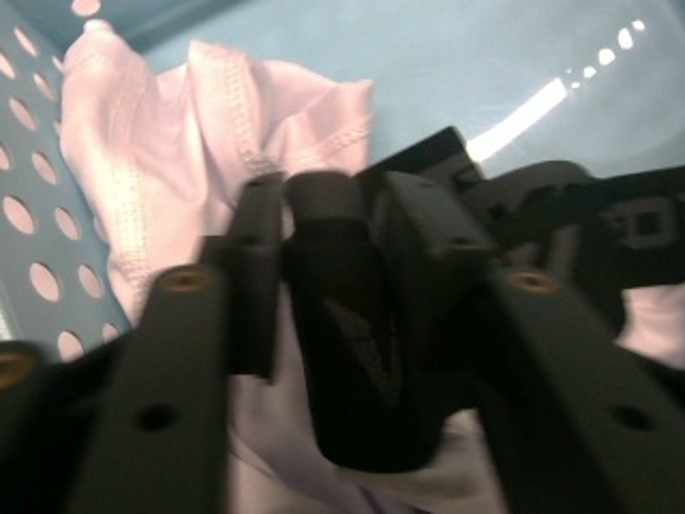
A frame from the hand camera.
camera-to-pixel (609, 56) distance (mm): 161
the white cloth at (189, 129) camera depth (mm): 141
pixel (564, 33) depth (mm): 162
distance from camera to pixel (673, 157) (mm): 159
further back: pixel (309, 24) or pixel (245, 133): pixel (309, 24)
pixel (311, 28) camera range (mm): 160
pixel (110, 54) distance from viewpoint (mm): 146
